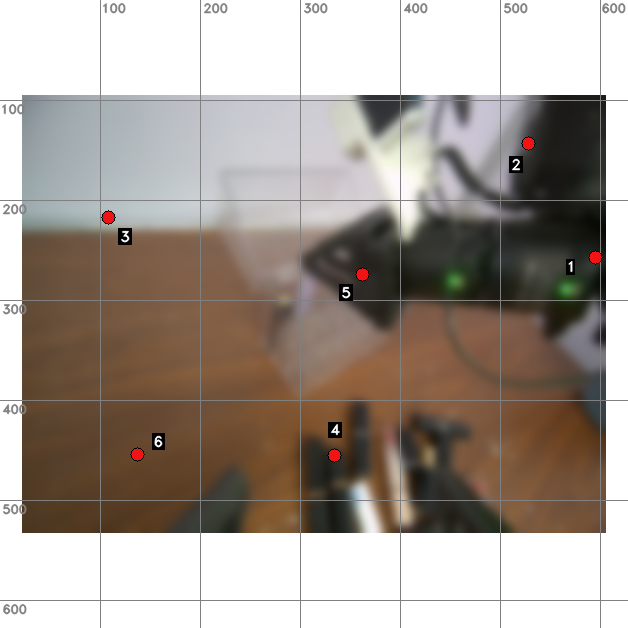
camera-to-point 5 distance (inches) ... 6.7
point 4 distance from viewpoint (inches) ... 9.4
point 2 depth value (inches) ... 4.6
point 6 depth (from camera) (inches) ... 9.0
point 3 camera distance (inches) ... 16.4
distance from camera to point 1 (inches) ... 4.5
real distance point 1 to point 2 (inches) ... 2.5
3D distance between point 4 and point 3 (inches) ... 18.1
